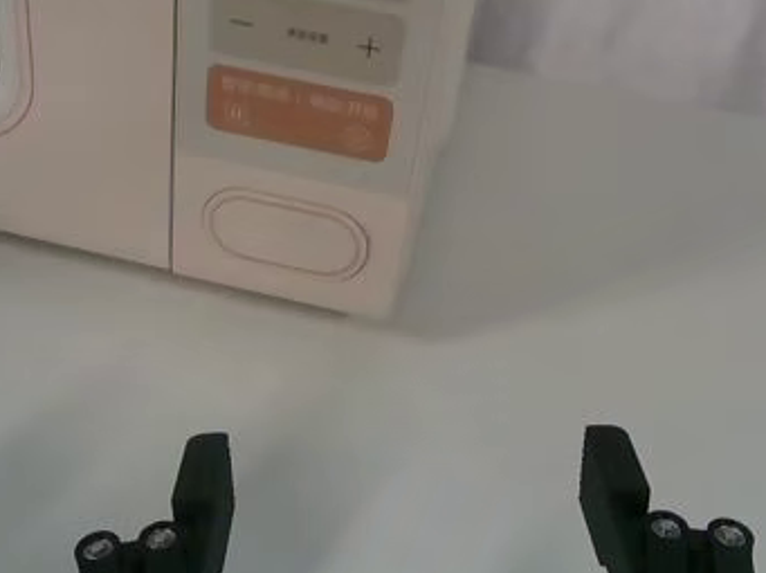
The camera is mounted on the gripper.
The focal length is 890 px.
1. How long is the orange key near (302, 111) at its longest point? Use a full sentence.
At its longest, the orange key near (302, 111) measures roughly 5.8 cm.
2. What's the span of the wide cream button near (288, 237) along its longest direction? Use a full sentence.
The physical length of the wide cream button near (288, 237) comes to roughly 5.6 cm.
3. The orange key near (302, 111) — depth? Use a full sentence.
The camera is separated from the orange key near (302, 111) by 27.3 cm.
4. How far is the orange key near (302, 111) to the wide cream button near (288, 237)? Use a full sentence.
The distance from the orange key near (302, 111) to the wide cream button near (288, 237) is 4.8 cm.
